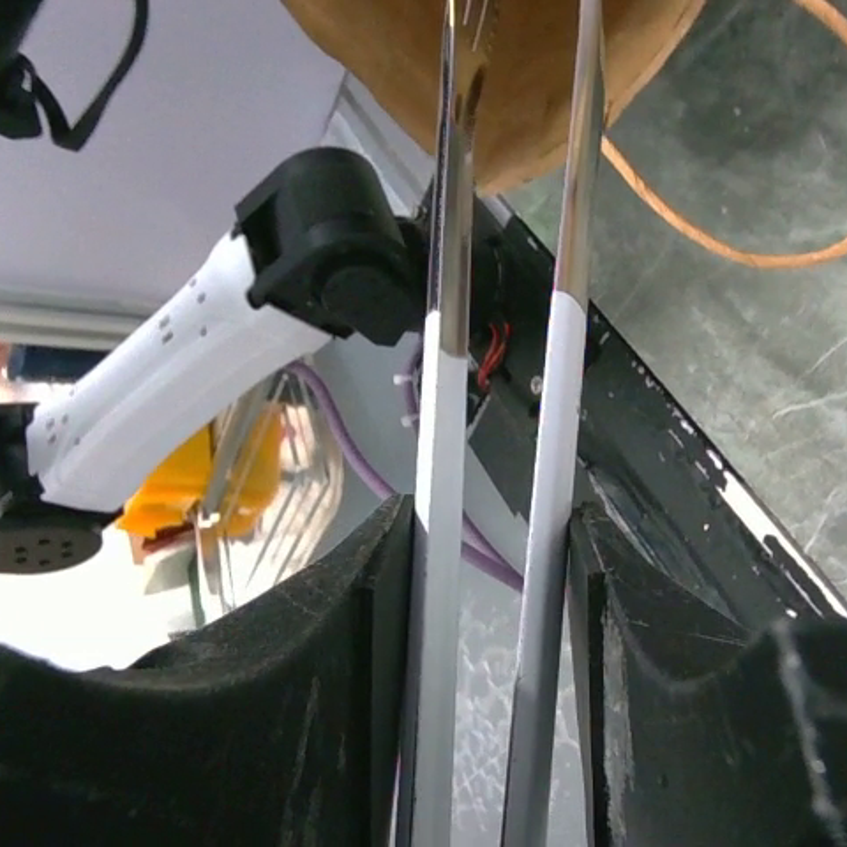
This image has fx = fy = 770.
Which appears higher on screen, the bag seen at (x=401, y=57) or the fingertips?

the bag seen at (x=401, y=57)

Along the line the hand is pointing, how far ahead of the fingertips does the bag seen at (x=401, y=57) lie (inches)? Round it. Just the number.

8

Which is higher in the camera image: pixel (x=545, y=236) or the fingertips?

pixel (x=545, y=236)

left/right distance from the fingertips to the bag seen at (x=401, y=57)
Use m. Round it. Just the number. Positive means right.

-0.04

